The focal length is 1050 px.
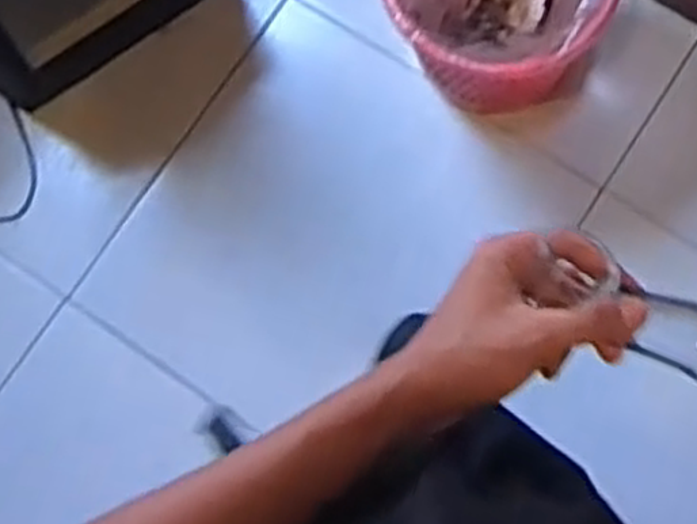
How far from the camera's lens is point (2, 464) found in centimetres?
162.3

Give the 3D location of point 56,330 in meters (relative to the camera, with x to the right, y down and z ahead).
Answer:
(-0.437, 0.100, 1.647)

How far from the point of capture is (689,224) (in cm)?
160.8

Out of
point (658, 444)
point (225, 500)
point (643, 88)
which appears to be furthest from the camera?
point (643, 88)

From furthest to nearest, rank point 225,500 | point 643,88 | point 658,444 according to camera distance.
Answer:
point 643,88 > point 658,444 > point 225,500

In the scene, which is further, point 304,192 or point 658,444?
point 304,192

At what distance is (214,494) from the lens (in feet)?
1.70

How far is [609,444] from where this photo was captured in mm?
1327

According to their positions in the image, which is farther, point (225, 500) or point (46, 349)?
point (46, 349)

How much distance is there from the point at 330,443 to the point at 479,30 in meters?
1.20

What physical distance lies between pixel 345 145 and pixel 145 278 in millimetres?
369

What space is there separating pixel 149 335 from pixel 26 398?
0.20m

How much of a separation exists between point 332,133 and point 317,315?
0.29m

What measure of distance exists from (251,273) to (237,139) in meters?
0.23

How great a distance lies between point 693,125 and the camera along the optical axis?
160.4 centimetres

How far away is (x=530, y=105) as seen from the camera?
1.61 m

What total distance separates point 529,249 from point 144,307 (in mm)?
1169

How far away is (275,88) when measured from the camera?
172.5 cm

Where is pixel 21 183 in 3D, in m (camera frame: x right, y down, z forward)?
(-0.509, -0.124, 1.692)

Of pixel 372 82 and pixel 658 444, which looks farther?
pixel 372 82

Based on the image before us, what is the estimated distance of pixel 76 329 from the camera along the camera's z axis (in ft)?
5.40

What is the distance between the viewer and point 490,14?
159.7 centimetres

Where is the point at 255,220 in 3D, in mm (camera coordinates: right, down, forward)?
(-144, -66, 1661)
